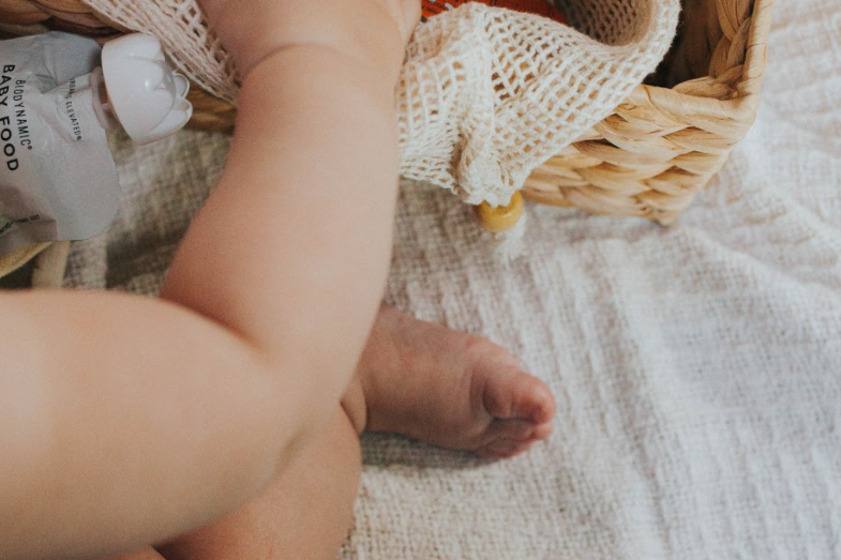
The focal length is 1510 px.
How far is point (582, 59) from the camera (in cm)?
45.7
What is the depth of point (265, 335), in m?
0.374
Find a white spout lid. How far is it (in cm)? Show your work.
Pixel: (144, 88)
Endpoints: (121, 38), (166, 135)
Apparent size = sqrt((166 - 121)^2 + (135 - 38)^2) = 107 px
Physical size ≈ 3.2 cm
Depth = focal length * physical size / apparent size = 1510 * 3.2 / 107 = 45.2 cm
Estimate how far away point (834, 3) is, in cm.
60.6
